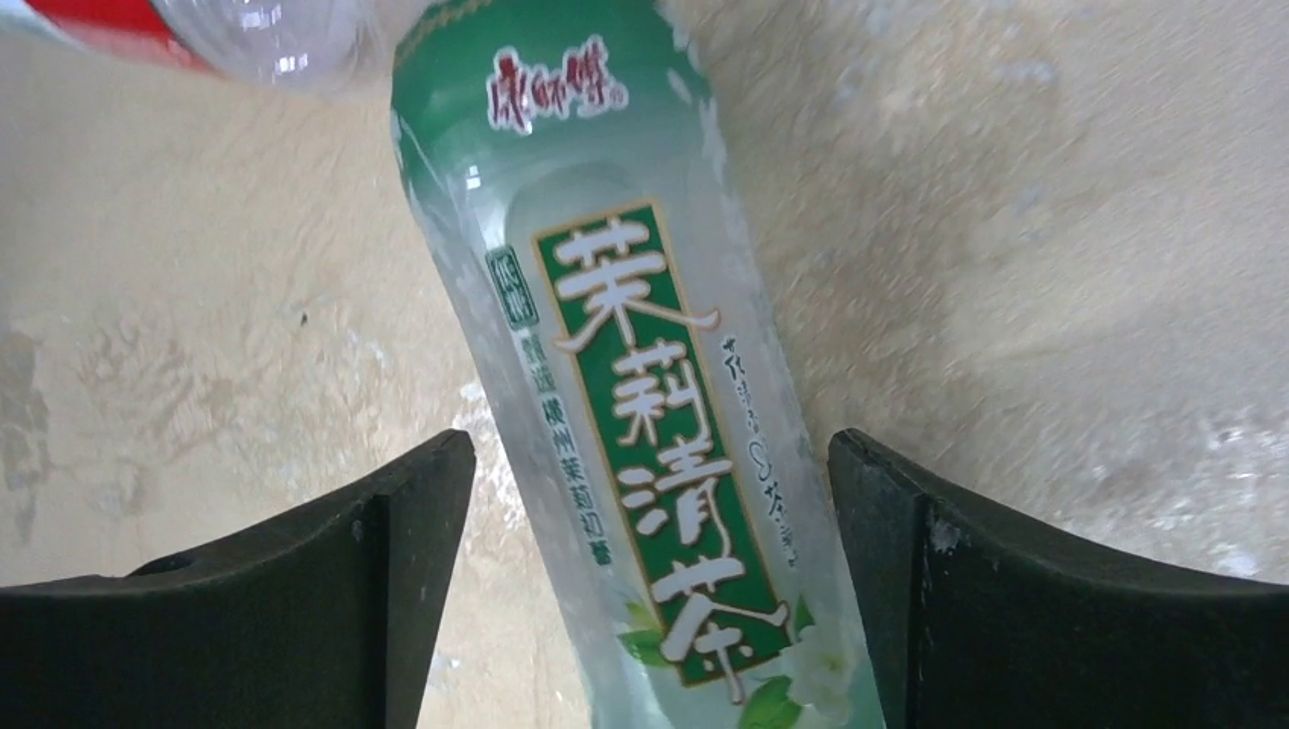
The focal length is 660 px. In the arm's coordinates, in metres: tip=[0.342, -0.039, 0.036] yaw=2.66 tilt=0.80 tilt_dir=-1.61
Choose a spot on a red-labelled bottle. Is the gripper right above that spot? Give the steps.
Red-labelled bottle: pixel (183, 32)
Where the gripper would land: (650, 443)
Offset right in the picture ≈ -0.093 m
Offset up in the picture ≈ 0.090 m
Picture right, in the arm's axes = (cos(yaw), sin(yaw)) = (cos(2.66), sin(2.66)) = (-0.886, 0.463)
Picture up, in the arm's axes = (-sin(yaw), cos(yaw)) = (-0.463, -0.886)
Move = offset right * picture right + offset up * picture up = -0.093 * (-0.886, 0.463) + 0.090 * (-0.463, -0.886) = (0.041, -0.123) m
New position = tip + move = (0.342, -0.039) + (0.041, -0.123) = (0.383, -0.162) m
Distance to move = sqrt(0.041^2 + (-0.123)^2) = 0.130 m
Lined up (within 0.02 m)? 0.130 >= 0.02, so no
